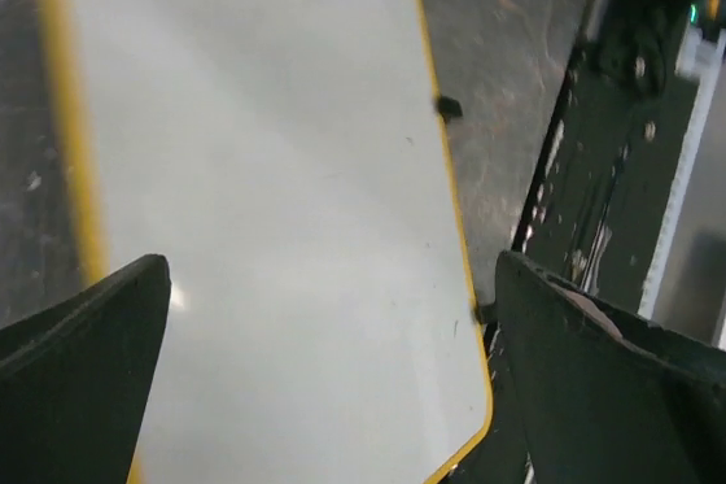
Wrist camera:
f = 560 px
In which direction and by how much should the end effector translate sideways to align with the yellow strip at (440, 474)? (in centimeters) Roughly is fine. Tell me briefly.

7 centimetres right.

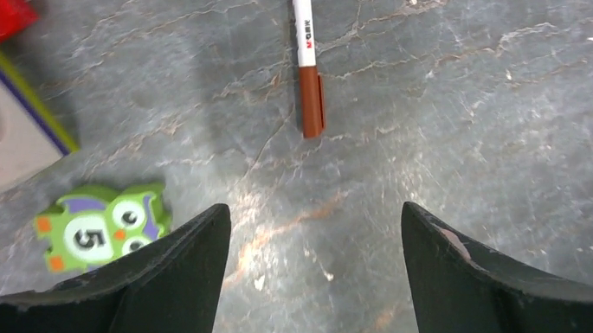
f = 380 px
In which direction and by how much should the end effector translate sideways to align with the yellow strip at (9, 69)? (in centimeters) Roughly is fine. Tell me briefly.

16 centimetres left.

